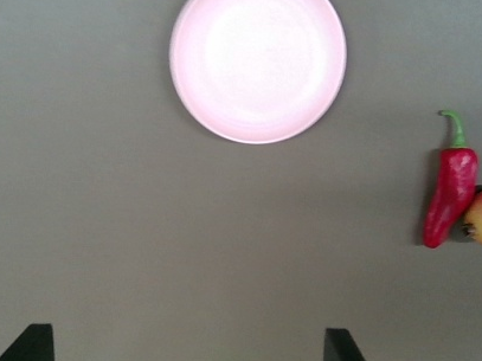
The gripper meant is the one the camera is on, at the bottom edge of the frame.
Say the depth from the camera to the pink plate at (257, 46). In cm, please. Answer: ~53.8 cm.
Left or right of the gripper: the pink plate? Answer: Right.
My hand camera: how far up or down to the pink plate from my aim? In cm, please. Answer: Up by 18.7 cm.
